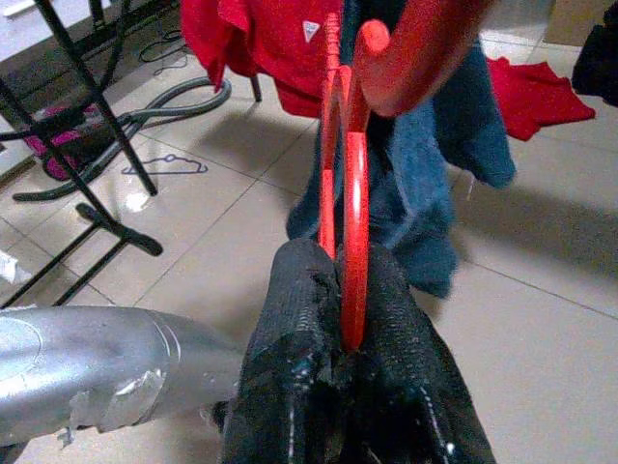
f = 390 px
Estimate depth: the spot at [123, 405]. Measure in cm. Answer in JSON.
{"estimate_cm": 32.4}
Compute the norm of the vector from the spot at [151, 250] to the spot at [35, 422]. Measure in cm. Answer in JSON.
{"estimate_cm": 83.9}
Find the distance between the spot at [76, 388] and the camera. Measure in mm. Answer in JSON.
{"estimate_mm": 291}
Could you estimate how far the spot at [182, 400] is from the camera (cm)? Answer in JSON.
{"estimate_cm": 35.0}
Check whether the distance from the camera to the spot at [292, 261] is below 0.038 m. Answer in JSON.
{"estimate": false}
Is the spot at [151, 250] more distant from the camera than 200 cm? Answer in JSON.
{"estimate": false}
